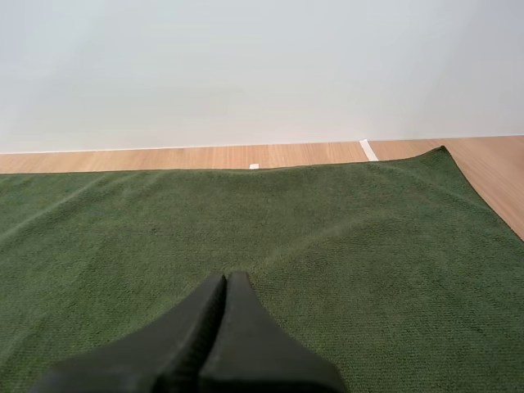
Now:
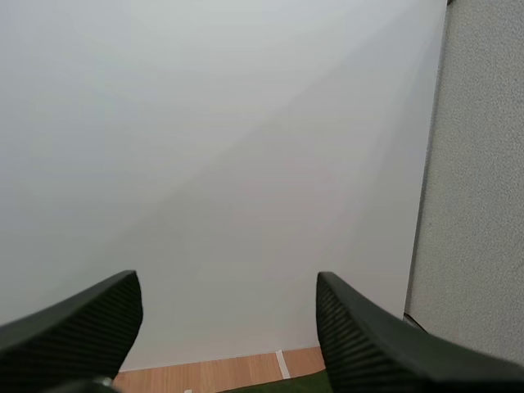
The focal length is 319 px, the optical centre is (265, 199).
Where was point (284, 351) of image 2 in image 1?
[370, 141]
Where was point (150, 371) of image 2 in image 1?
[211, 149]
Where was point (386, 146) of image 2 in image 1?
out of view
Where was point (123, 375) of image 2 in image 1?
[181, 150]
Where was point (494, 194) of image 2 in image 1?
out of view
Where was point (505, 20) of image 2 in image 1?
out of view
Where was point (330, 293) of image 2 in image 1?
on the gripper
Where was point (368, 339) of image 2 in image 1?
on the gripper
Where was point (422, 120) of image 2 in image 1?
out of view
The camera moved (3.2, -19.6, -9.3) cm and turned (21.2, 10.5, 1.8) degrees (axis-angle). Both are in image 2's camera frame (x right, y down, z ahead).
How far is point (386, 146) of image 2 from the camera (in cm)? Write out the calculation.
Match in image 1: out of view, so can't triangulate
Depth by eye ≈ 52.3 cm
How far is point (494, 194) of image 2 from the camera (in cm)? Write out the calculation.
Match in image 1: out of view, so can't triangulate
Depth by eye ≈ 42.7 cm
